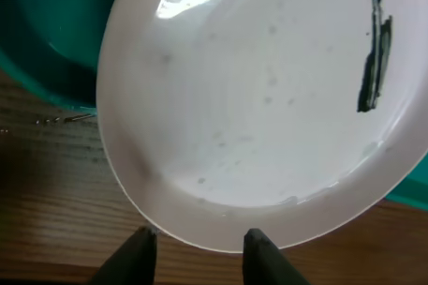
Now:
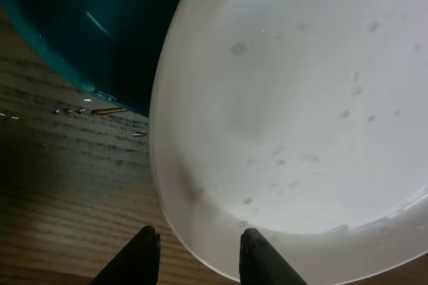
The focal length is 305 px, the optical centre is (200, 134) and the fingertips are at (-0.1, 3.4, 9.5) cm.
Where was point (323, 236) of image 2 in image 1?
[276, 208]
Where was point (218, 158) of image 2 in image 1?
[170, 146]
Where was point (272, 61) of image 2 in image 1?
[197, 65]
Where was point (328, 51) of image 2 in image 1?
[241, 52]
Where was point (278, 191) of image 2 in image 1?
[225, 170]
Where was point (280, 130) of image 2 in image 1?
[217, 119]
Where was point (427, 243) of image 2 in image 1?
[364, 204]
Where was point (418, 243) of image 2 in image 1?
[356, 204]
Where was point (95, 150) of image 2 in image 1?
[73, 151]
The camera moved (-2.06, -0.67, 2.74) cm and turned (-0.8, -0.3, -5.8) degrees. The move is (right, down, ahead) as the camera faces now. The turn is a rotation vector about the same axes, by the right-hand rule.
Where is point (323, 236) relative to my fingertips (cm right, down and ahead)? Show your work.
In image 1: (276, 208)
Lens distortion: small
Corrected for the turn = (276, 208) rotated by (0.8, 0.3, 5.8) degrees = (270, 211)
Shift in x = 270 - 323 = -53 px
Pixels from centre = 270 - 200 = 70 px
Depth = (focal length × move right - pixels from centre × move ahead) / shift = (305 × (-2.06) - 70 × 2.74) / (-53) = (-628.3 - 191.8) / (-53) = -820.1 / (-53) = 15.5 cm
Right of the camera = (x - centre x) × depth / focal length = (323 - 200) × 15.5 / 305 = 6.3 cm
Down from the camera = (y - centre y) × depth / focal length = (236 - 134) × 15.5 / 305 = 5.2 cm
From the fingertips = (right, down, depth) - fingertips = (6.3, 5.2, 15.5) - (-0.1, 3.4, 9.5) = (6.4, 1.8, 6.0) cm
Between the fingers? no
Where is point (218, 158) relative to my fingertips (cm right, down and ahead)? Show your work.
In image 1: (170, 146)
Lens distortion: small
Corrected for the turn = (170, 146) rotated by (0.8, 0.3, 5.8) degrees = (171, 139)
Shift in x = 171 - 218 = -47 px
Pixels from centre = 171 - 200 = -29 px
Depth = (focal length × move right - pixels from centre × move ahead) / shift = (305 × (-2.06) - (-29) × 2.74) / (-47) = (-628.3 - (-79.46)) / (-47) = -548.84 / (-47) = 11.7 cm
Right of the camera = (x - centre x) × depth / focal length = (218 - 200) × 11.7 / 305 = 0.7 cm
Down from the camera = (y - centre y) × depth / focal length = (158 - 134) × 11.7 / 305 = 0.9 cm
From the fingertips = (right, down, depth) - fingertips = (0.7, 0.9, 11.7) - (-0.1, 3.4, 9.5) = (0.8, -2.5, 2.2) cm
Between the fingers? no
